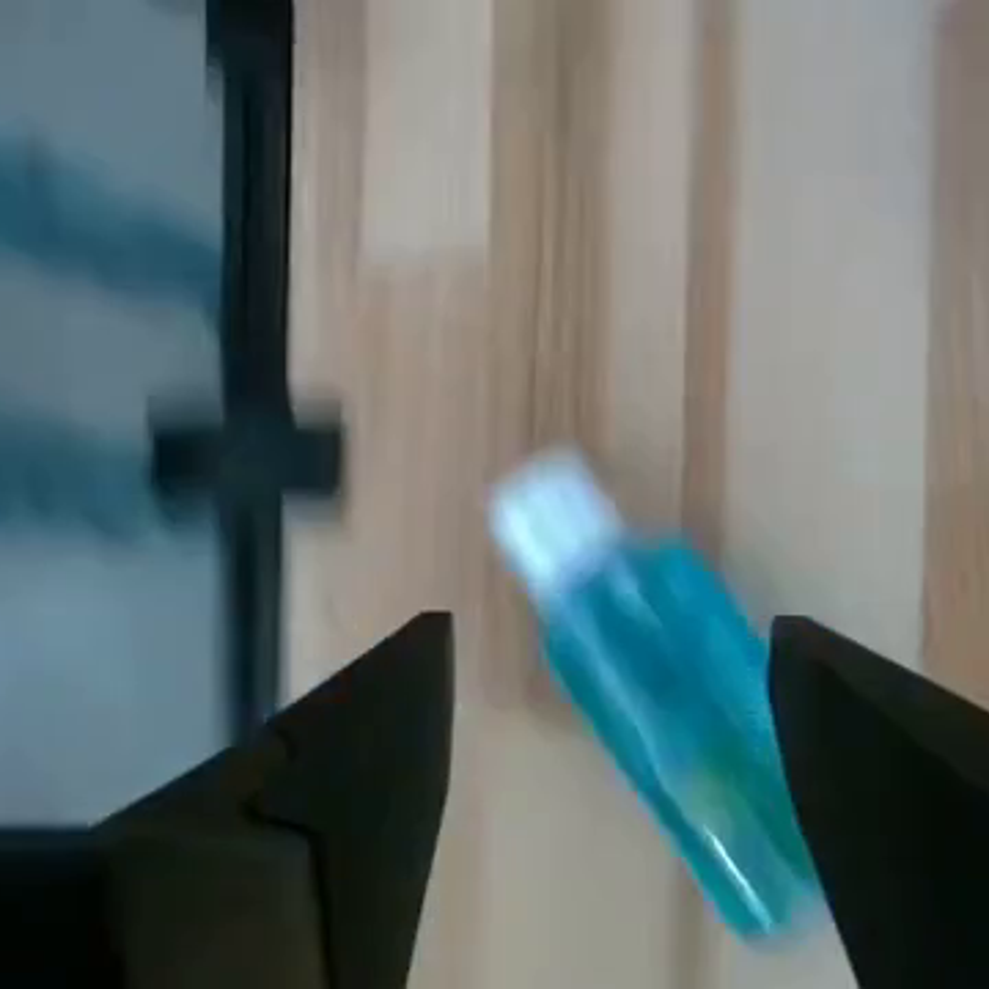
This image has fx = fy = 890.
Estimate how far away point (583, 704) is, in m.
0.173
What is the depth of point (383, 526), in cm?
20.2
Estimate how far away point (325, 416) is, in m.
0.206
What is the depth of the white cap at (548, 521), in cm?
18.1
